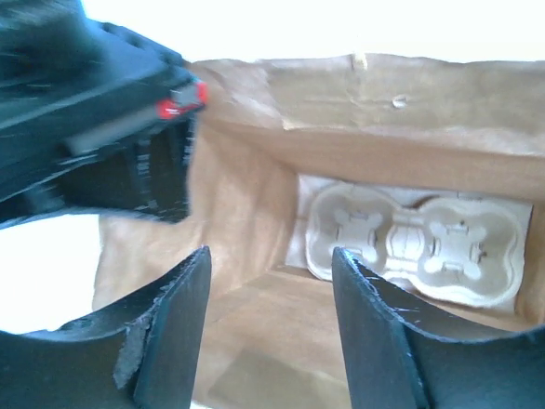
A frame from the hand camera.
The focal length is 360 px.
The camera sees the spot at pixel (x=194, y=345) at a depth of 11.9 centimeters.
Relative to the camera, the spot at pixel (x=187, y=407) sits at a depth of 11.0 centimeters.
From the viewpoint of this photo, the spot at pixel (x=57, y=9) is 10.5 centimeters away.
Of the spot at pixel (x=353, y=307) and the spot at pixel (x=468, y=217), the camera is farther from the spot at pixel (x=468, y=217).
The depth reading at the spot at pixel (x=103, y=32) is 13.3 centimeters.
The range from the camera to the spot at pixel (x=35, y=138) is 11.1 centimeters.
